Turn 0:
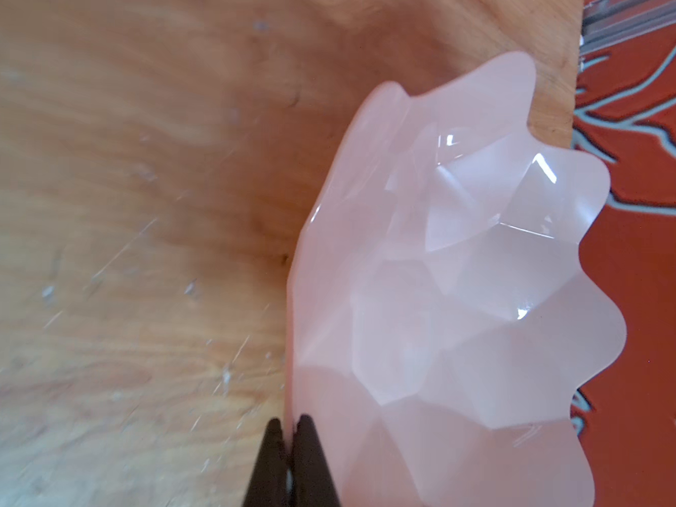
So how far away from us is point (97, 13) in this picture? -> Approximately 0.114 m.
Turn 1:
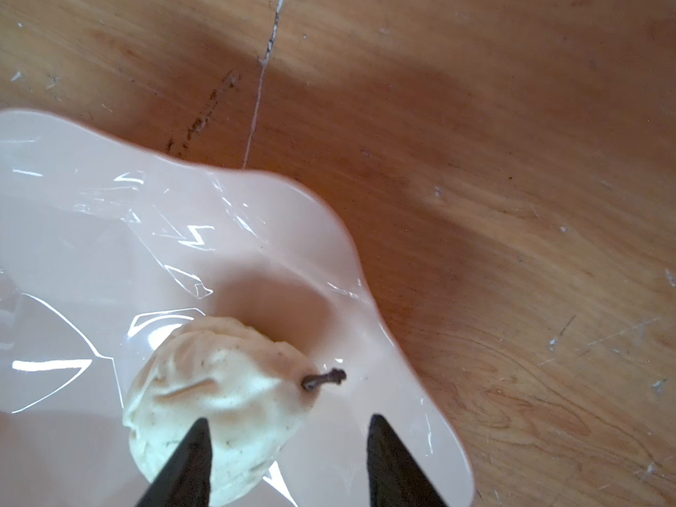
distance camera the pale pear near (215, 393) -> Approximately 0.116 m.
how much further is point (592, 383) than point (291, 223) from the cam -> Approximately 0.079 m.
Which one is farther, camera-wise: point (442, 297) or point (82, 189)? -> Point (442, 297).
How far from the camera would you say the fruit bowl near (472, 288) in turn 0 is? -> Approximately 0.237 m.
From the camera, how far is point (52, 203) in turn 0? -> Approximately 0.110 m.
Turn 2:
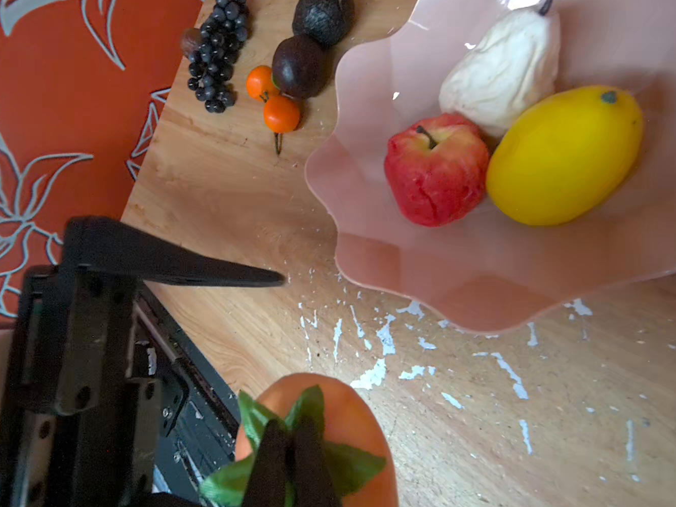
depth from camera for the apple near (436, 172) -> Approximately 0.233 m.
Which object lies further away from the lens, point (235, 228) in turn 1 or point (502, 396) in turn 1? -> Point (502, 396) in turn 1.
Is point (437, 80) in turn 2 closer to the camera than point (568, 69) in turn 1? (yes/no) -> No.
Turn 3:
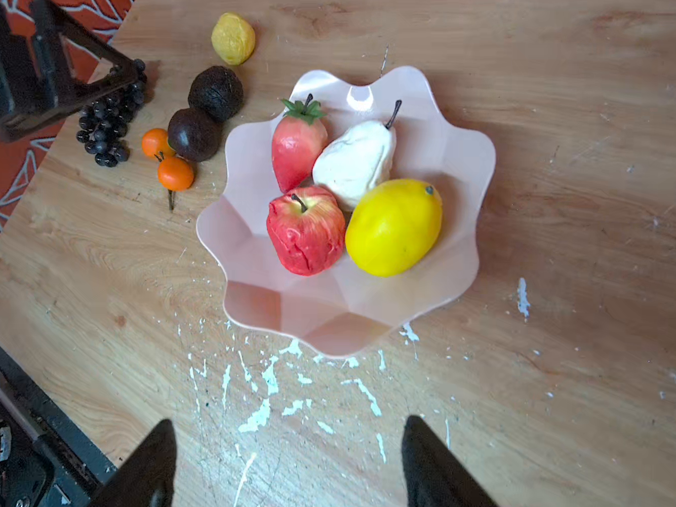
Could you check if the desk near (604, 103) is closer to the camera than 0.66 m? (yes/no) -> Yes.
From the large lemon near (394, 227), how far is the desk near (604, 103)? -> Approximately 0.227 m.
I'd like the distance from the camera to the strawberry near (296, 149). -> Approximately 0.299 m.
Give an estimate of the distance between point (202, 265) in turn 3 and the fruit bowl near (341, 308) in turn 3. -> Approximately 0.181 m.
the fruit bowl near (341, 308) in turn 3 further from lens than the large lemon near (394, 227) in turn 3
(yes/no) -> Yes.
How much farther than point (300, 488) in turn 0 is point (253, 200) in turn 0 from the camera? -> Approximately 0.087 m.
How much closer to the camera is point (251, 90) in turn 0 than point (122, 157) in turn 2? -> 0.466 m.
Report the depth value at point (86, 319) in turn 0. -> Approximately 0.119 m.
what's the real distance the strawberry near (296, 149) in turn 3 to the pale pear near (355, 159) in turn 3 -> Approximately 0.055 m.
